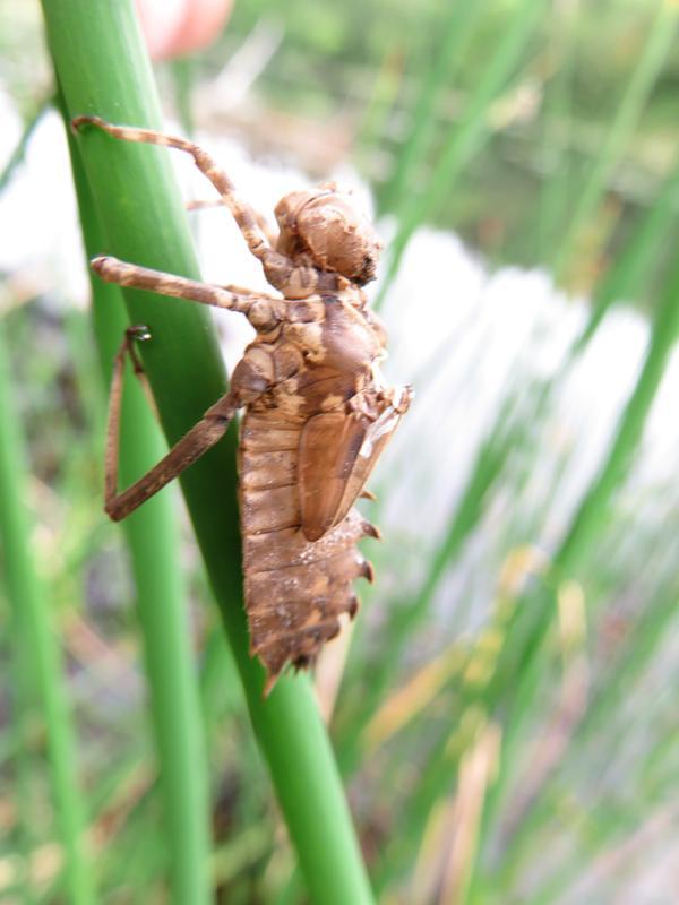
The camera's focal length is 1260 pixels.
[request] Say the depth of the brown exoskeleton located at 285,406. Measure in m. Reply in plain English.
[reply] Looks like 0.059m.
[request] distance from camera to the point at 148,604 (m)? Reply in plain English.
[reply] 0.050m.
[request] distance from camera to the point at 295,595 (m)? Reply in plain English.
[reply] Maybe 0.059m.
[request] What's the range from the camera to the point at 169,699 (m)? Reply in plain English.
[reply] Around 0.050m.
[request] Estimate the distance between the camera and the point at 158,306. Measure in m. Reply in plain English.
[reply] It's roughly 0.045m from the lens.
